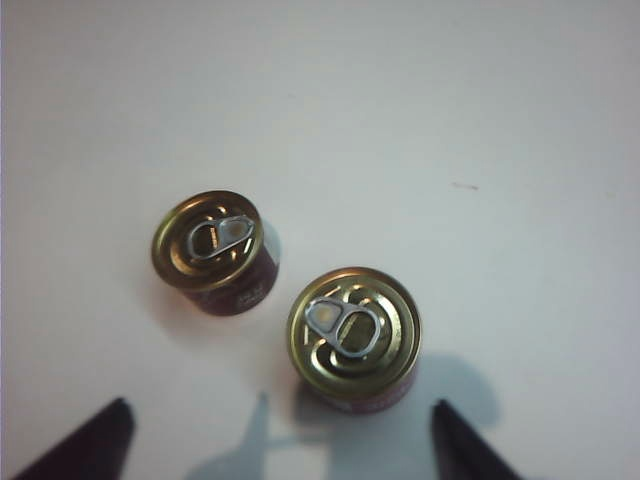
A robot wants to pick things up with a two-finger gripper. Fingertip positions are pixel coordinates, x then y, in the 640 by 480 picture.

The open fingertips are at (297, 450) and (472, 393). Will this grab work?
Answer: No

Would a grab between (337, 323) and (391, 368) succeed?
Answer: No

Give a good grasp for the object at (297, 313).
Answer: [[280, 378], [439, 322]]

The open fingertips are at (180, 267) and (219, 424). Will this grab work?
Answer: No

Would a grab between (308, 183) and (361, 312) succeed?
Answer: No

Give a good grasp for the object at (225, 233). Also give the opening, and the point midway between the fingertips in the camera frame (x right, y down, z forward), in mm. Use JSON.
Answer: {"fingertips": [[165, 311], [285, 222]], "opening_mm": 79, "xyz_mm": [-53, 14, 246]}

